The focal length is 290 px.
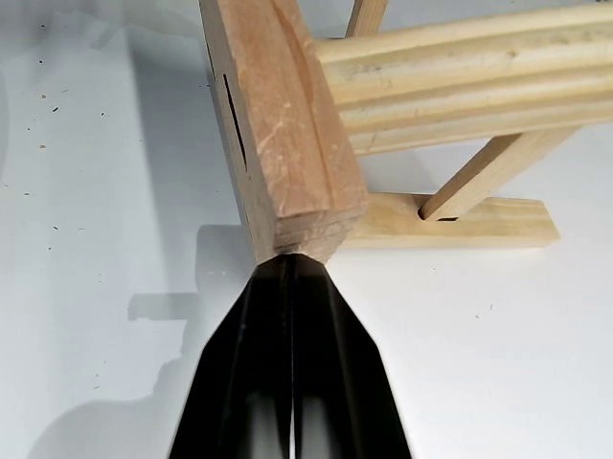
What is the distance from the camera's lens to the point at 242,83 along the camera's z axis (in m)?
0.084

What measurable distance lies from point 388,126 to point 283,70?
4.0 cm

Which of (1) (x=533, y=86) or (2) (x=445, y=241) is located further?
(2) (x=445, y=241)

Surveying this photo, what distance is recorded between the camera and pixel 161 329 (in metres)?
0.166

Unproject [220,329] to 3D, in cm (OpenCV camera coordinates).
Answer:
(-1.8, 1.9, 6.7)

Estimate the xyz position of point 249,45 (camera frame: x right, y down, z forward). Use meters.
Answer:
(-0.015, -0.061, 0.089)

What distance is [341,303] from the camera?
71 mm

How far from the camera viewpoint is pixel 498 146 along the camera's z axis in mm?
142

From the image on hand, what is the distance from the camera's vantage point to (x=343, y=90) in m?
0.094

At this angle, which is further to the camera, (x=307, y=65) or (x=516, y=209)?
(x=516, y=209)

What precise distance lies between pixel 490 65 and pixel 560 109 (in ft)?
0.103

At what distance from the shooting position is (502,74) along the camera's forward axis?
0.093 m

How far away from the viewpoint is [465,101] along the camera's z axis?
9.6 cm

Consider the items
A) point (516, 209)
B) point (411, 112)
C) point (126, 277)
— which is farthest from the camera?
point (516, 209)

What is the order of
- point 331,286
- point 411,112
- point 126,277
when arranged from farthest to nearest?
point 126,277 → point 411,112 → point 331,286

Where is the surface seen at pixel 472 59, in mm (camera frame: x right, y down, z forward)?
(55, -59, 91)

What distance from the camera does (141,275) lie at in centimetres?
17.7

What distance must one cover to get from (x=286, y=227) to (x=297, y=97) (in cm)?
3.8

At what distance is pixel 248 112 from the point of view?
0.081m

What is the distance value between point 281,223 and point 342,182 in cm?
1.9

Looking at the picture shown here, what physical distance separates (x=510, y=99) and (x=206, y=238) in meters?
0.169

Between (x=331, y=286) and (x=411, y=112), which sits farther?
(x=411, y=112)
